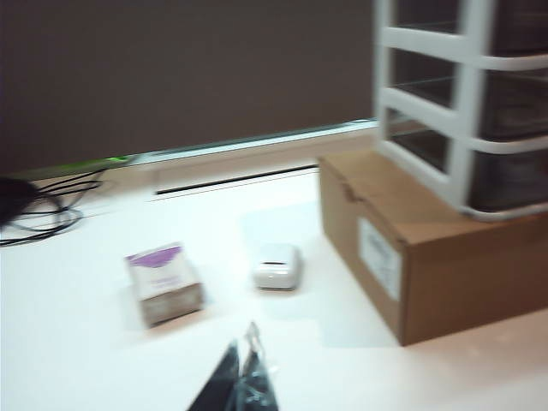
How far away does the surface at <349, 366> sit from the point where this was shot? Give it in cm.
~27.8 centimeters
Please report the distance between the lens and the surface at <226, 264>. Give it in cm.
~39.6 centimeters
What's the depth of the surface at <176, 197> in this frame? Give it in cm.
~54.2 centimeters
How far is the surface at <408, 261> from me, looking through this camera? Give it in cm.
~25.5 centimeters
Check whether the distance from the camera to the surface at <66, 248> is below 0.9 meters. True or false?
true
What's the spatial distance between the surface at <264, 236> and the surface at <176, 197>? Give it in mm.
~172 millimeters
